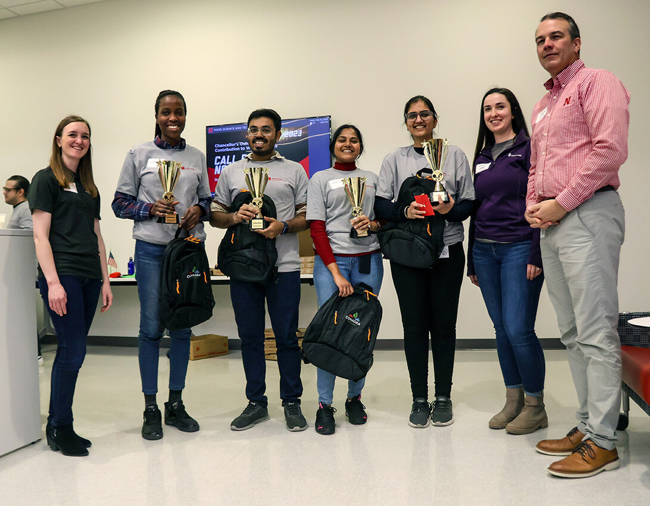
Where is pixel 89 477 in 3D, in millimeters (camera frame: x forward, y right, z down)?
(2205, -967, 921)

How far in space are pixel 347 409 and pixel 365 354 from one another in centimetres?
57

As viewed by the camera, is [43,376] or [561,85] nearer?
[561,85]

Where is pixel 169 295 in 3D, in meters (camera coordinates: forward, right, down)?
(2.61, -0.75, 0.21)

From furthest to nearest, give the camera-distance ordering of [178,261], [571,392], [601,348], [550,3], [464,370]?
[550,3] → [464,370] → [571,392] → [178,261] → [601,348]

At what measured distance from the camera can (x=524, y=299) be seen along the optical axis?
249cm

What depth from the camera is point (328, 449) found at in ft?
8.08

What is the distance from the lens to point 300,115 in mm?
5348

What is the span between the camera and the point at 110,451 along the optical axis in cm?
250

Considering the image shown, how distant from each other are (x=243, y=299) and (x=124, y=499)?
1062 mm

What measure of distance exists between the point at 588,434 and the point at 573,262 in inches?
26.4

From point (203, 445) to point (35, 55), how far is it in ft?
17.7

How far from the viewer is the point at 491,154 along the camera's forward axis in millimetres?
2691

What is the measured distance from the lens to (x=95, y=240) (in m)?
2.58

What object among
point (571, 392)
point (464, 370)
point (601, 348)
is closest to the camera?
point (601, 348)

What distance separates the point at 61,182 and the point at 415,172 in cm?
168

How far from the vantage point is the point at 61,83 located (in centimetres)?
598

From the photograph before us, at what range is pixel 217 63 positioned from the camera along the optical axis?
5.57 meters

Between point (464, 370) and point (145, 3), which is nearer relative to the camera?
point (464, 370)

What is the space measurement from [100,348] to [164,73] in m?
3.00

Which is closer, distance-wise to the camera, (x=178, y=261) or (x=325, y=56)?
(x=178, y=261)

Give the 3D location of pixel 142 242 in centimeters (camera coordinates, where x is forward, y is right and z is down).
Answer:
(272, -92, -5)

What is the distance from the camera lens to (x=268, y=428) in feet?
9.15
